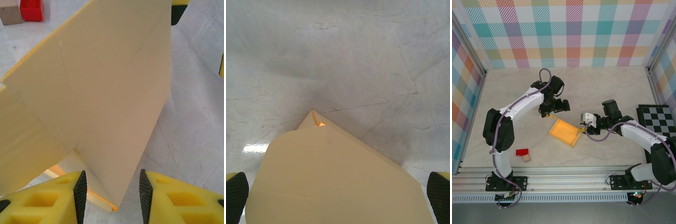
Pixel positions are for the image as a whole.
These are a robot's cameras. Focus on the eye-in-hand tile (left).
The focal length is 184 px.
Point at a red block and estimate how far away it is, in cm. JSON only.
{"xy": [31, 10], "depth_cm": 28.6}
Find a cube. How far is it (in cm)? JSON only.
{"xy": [8, 11], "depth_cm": 27.6}
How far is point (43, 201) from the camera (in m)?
0.070
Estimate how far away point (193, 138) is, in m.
0.243
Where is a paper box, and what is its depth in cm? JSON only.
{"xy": [103, 84], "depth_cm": 9.2}
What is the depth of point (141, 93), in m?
0.142
